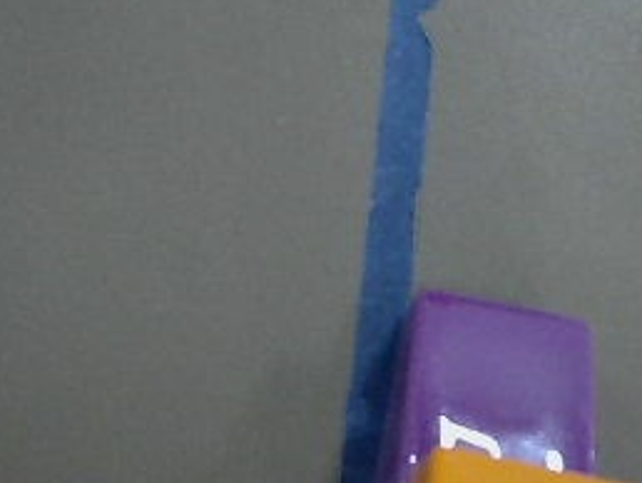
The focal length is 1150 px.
What's the camera's distance to pixel column 88, row 133 in cm?
Answer:
22.6
please estimate depth for pixel column 399, row 397
Measure in cm.
Answer:
20.1
What is the depth value of pixel column 70, row 464 in cm?
Answer:
20.8
camera to pixel column 160, row 11 distance pls
Measure in cm.
Answer:
23.4
What's the camera depth reading for pixel column 93, row 118 in cm?
Answer:
22.7
